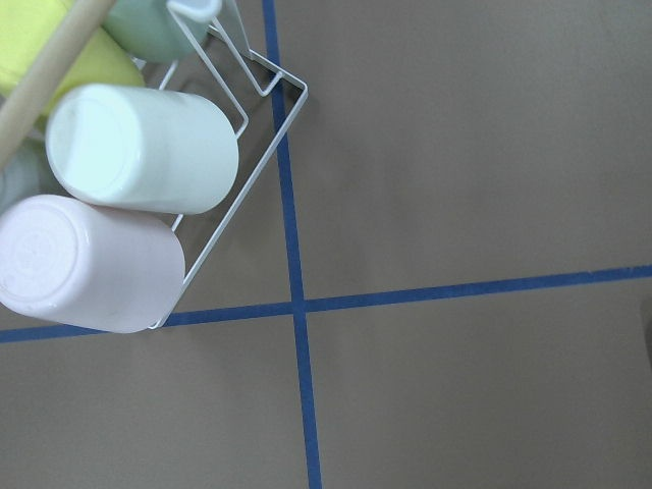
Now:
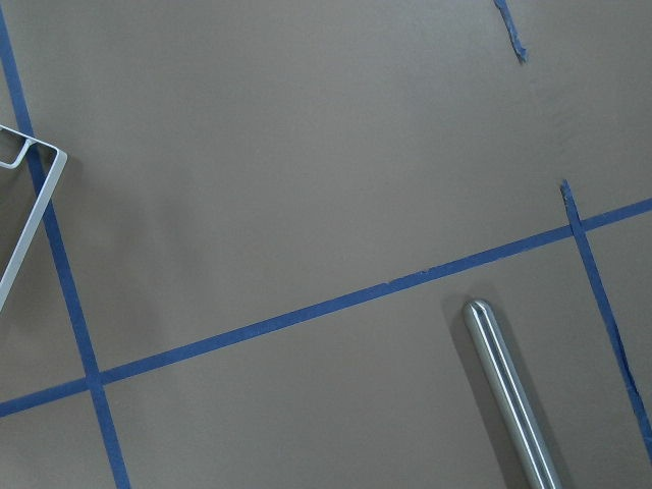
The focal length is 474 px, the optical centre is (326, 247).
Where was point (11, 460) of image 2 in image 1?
[212, 364]
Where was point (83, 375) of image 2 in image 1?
[289, 299]
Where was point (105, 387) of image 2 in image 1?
[307, 315]
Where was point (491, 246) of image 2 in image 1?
out of view
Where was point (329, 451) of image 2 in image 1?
[505, 422]
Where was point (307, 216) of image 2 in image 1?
[522, 192]
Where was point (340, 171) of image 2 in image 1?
[563, 155]
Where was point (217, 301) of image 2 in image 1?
[423, 256]
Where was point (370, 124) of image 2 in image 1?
[600, 114]
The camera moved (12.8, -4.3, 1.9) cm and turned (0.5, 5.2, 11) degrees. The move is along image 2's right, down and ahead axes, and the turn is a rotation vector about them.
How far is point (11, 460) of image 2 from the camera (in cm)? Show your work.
Match in image 1: (212, 364)
Lens distortion: small
Without the rotation = (212, 364) rotated by (-0.5, -5.2, -11) degrees = (191, 396)
Disparity in x = 191 - 11 = 180 px
Pixels from centre = 191 - 326 = -135 px
Depth = (focal length × move right - pixels from centre × move ahead) / disparity = (474 × 12.8 - (-135) × 1.9) / 180 = (6067.2 - (-256.5)) / 180 = 6323.7 / 180 = 35.1 cm
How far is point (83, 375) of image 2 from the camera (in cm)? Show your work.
Match in image 1: (289, 299)
Lens distortion: small
Without the rotation = (289, 299) rotated by (-0.5, -5.2, -11) degrees = (257, 314)
Disparity in x = 257 - 83 = 174 px
Pixels from centre = 257 - 326 = -69 px
Depth = (focal length × move right - pixels from centre × move ahead) / disparity = (474 × 12.8 - (-69) × 1.9) / 174 = (6067.2 - (-131.1)) / 174 = 6198.3 / 174 = 35.6 cm
